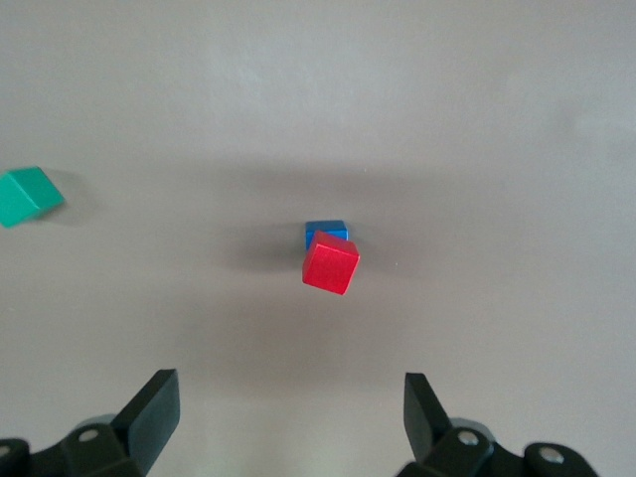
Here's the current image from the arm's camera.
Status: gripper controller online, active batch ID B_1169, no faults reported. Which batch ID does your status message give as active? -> The active batch ID is B_1169.
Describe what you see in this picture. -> A red block and a blue block sit together near the middle of a plain pale surface, with a green block at the left edge and two black gripper fingers at the bottom.
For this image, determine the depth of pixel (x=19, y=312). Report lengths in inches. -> approximately 20.2 in
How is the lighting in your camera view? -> The scene is lit softly enough to see the blocks clearly, with blurry shadows on the pale surface.
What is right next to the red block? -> A blue block is right next to the red block, partly hidden behind it.
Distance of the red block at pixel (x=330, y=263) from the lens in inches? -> approximately 16.0 in
